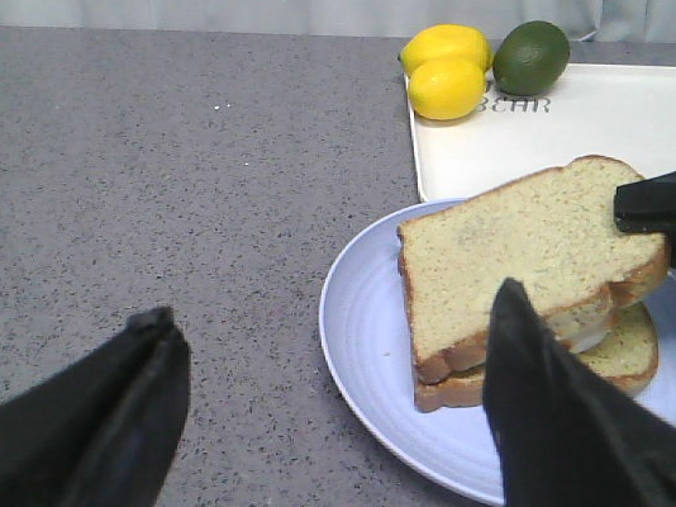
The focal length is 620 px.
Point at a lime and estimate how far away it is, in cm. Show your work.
Position in the image: (531, 57)
Edge pixels: (502, 41), (558, 78)
Apparent size = sqrt((558 - 502)^2 + (78 - 41)^2) = 67 px
True size: about 6.5 cm
Depth = focal length * true size / apparent size = 620 * 6.5 / 67 = 60.1 cm
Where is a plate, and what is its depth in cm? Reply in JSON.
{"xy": [375, 322], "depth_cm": 38.2}
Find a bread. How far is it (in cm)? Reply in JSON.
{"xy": [528, 245], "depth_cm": 34.0}
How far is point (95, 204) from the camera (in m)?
0.48
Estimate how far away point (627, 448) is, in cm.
7.3
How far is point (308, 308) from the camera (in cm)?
39.8
